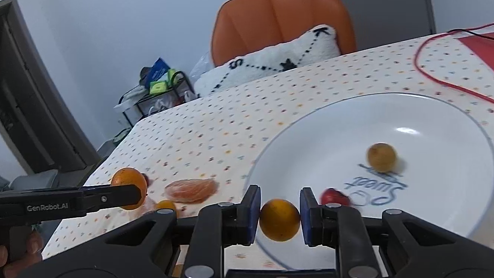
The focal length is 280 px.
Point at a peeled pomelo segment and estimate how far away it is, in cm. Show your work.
Position in the image: (183, 190)
Edges: (191, 179), (191, 203)
Apparent size = 203 - 179 = 24 px
Physical size ≈ 2.8 cm
Distance = focal length * physical size / apparent size = 280 * 2.8 / 24 = 32.7 cm
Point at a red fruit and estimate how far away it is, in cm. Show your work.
Position in the image: (331, 195)
Edges: (320, 196), (348, 197)
Apparent size = sqrt((348 - 320)^2 + (197 - 196)^2) = 28 px
Physical size ≈ 2.2 cm
Distance = focal length * physical size / apparent size = 280 * 2.2 / 28 = 22.0 cm
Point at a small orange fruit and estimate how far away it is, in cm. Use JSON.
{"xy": [279, 215], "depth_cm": 12.2}
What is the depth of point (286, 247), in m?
0.19
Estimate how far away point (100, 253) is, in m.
0.06
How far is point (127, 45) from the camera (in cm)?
200.8
